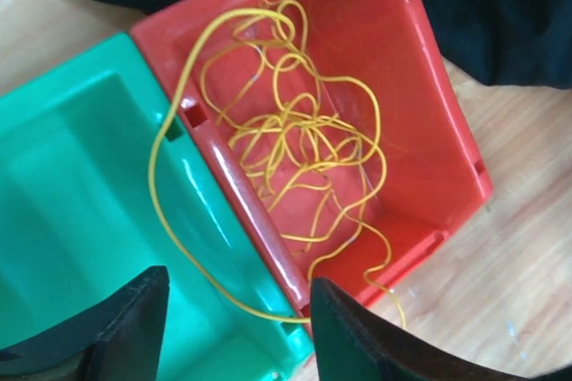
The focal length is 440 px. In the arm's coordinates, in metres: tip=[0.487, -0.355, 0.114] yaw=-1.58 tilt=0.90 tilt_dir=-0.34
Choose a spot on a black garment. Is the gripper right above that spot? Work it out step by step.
Black garment: at (554, 33)
Where the gripper would land: (213, 270)
Error right in the picture ~ 0.216 m
Error up in the picture ~ 0.135 m
Picture right, in the arm's axes = (cos(yaw), sin(yaw)) = (cos(-1.58), sin(-1.58)) = (-0.009, -1.000)
Picture up, in the arm's axes = (-sin(yaw), cos(yaw)) = (1.000, -0.009)
Move = error right * picture right + error up * picture up = 0.216 * (-0.009, -1.000) + 0.135 * (1.000, -0.009) = (0.133, -0.217) m
Target = tip + move = (0.487, -0.355) + (0.133, -0.217) = (0.620, -0.572) m
Length of the move = sqrt(0.133**2 + (-0.217)**2) = 0.255 m
Lined up (within 0.02 m)? 0.255 >= 0.02, so no
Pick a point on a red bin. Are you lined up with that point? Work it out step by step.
Red bin: at (372, 45)
Where the gripper would land: (213, 270)
Error right in the picture ~ 0.080 m
Error up in the picture ~ 0.105 m
Picture right, in the arm's axes = (cos(yaw), sin(yaw)) = (cos(-1.58), sin(-1.58)) = (-0.009, -1.000)
Picture up, in the arm's axes = (-sin(yaw), cos(yaw)) = (1.000, -0.009)
Move = error right * picture right + error up * picture up = 0.080 * (-0.009, -1.000) + 0.105 * (1.000, -0.009) = (0.104, -0.081) m
Target = tip + move = (0.487, -0.355) + (0.104, -0.081) = (0.591, -0.436) m
Length of the move = sqrt(0.104**2 + (-0.081)**2) = 0.132 m
Lined up (within 0.02 m)? 0.132 >= 0.02, so no
